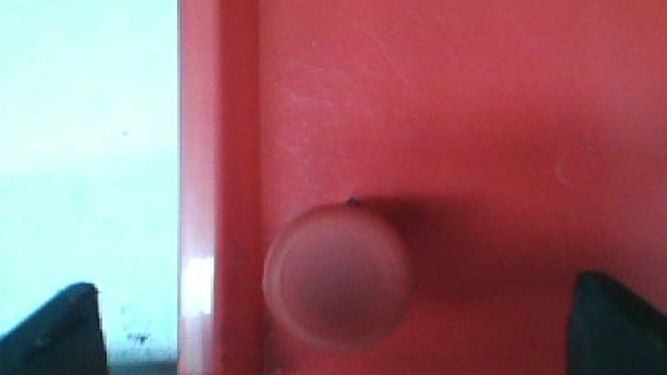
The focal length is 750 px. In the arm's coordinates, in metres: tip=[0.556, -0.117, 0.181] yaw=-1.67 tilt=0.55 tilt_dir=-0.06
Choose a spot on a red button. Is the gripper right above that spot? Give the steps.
Red button: at (336, 275)
Where the gripper would land: (357, 315)
Offset right in the picture: about -0.005 m
Offset up in the picture: about 0.011 m
Picture right, in the arm's axes = (cos(yaw), sin(yaw)) = (cos(-1.67), sin(-1.67)) = (-0.099, -0.995)
Picture up, in the arm's axes = (-sin(yaw), cos(yaw)) = (0.995, -0.099)
Move = offset right * picture right + offset up * picture up = -0.005 * (-0.099, -0.995) + 0.011 * (0.995, -0.099) = (0.011, 0.004) m
New position = tip + move = (0.556, -0.117) + (0.011, 0.004) = (0.567, -0.113) m
Distance to move = sqrt(0.011^2 + 0.004^2) = 0.012 m
Lined up (within 0.02 m)? 0.012 < 0.02, so yes
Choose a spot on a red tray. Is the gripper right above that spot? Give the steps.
Red tray: at (538, 12)
Where the gripper would land: (357, 315)
Offset right in the picture: about 0.067 m
Offset up in the picture: about 0.103 m
Picture right, in the arm's axes = (cos(yaw), sin(yaw)) = (cos(-1.67), sin(-1.67)) = (-0.099, -0.995)
Picture up, in the arm's axes = (-sin(yaw), cos(yaw)) = (0.995, -0.099)
Move = offset right * picture right + offset up * picture up = 0.067 * (-0.099, -0.995) + 0.103 * (0.995, -0.099) = (0.096, -0.077) m
New position = tip + move = (0.556, -0.117) + (0.096, -0.077) = (0.652, -0.194) m
Distance to move = sqrt(0.096^2 + (-0.077)^2) = 0.123 m
Lined up (within 0.02 m)? 0.123 >= 0.02, so no
